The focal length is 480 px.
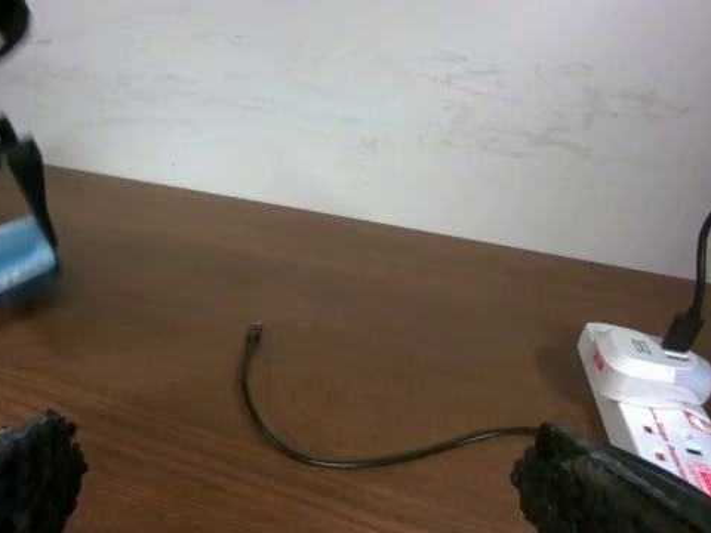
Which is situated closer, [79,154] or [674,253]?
[674,253]

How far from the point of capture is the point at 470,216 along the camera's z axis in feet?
2.029

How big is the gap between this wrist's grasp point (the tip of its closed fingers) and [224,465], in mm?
220

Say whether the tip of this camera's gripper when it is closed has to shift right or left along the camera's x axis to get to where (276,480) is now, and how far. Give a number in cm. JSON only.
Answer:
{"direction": "left", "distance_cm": 3.7}

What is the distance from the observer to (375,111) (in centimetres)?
58.4

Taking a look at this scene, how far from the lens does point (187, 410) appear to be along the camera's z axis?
0.316 meters

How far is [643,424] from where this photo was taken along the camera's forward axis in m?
0.332

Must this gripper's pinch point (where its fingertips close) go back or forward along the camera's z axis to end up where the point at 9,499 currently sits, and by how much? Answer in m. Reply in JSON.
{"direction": "back", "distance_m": 0.024}

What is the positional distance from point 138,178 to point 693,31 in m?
0.674

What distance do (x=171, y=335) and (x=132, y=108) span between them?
0.398 meters

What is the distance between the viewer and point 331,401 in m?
0.345

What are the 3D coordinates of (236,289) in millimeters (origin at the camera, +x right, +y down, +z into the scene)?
(-116, 22, 456)

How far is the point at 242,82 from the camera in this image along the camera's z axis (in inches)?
23.26

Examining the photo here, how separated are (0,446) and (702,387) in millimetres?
399

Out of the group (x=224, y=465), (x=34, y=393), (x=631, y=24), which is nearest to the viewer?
(x=224, y=465)

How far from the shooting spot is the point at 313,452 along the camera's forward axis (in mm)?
304

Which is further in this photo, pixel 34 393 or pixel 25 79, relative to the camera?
pixel 25 79

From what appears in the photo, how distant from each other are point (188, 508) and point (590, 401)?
300 mm

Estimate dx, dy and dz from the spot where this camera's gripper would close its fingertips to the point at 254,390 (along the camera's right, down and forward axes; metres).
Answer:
(-0.064, 0.055, 0.250)

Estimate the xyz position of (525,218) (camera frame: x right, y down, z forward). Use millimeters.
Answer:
(203, -59, 606)

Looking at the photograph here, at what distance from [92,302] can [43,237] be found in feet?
0.280

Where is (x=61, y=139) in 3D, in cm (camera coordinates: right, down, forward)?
(-43.6, -18.8, 66.7)

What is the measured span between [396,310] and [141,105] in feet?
1.474

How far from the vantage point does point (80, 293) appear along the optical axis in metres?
0.414

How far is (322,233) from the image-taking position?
59.4 cm

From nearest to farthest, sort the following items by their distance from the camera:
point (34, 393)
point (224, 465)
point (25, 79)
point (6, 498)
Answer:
point (6, 498) < point (224, 465) < point (34, 393) < point (25, 79)
